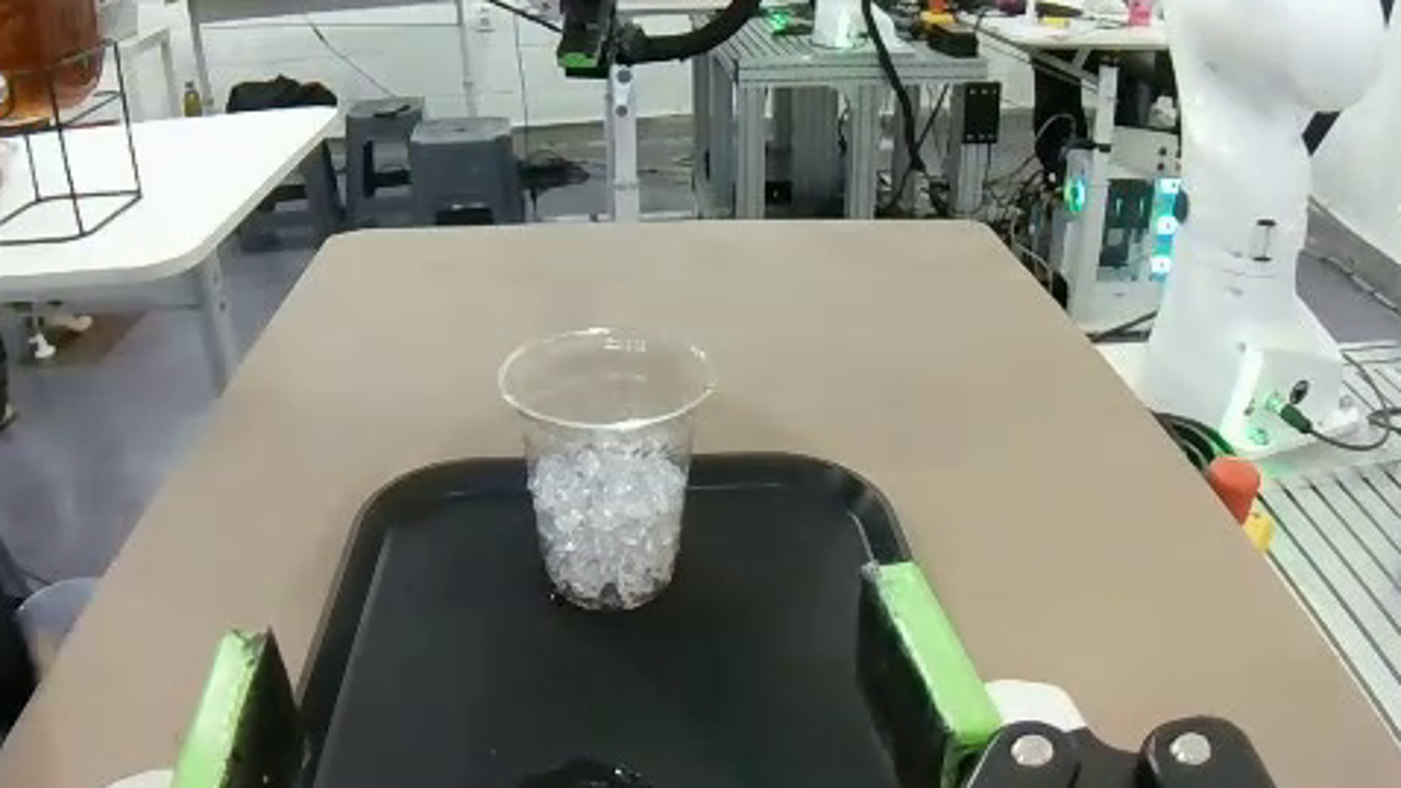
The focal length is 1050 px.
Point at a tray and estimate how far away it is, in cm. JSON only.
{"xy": [558, 786], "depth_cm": 37.3}
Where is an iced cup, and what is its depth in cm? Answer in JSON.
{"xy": [622, 458], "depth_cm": 42.0}
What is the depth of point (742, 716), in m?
0.402
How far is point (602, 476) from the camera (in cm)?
42.3
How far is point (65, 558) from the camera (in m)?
1.954
